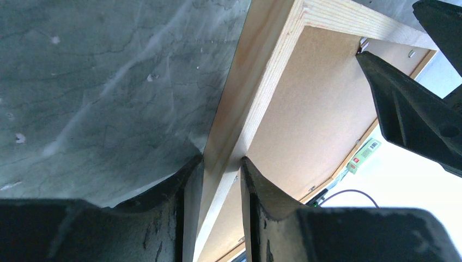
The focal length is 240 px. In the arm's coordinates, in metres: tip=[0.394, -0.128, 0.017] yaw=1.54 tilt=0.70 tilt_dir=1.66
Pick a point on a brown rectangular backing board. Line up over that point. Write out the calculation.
Brown rectangular backing board: at (320, 117)
Going straight down, the gripper lands at: (220, 160)
Gap right in the image: about 0.114 m
Gap up in the image: about -0.027 m (as if seen from straight overhead; perspective puts the point's pixel above the landing spot)
Image right, in the arm's axes = (cos(yaw), sin(yaw)) = (cos(1.54), sin(1.54)) = (0.031, 1.000)
Image up, in the arm's axes = (-sin(yaw), cos(yaw)) = (-1.000, 0.031)
Move = gap right * image right + gap up * image up = 0.114 * (0.031, 1.000) + (-0.027) * (-1.000, 0.031) = (0.031, 0.113) m
Target = tip + move = (0.394, -0.128) + (0.031, 0.113) = (0.425, -0.015) m
Length of the move = sqrt(0.031^2 + 0.113^2) = 0.117 m
Lined up before the move (within 0.02 m)? 0.117 >= 0.02, so no
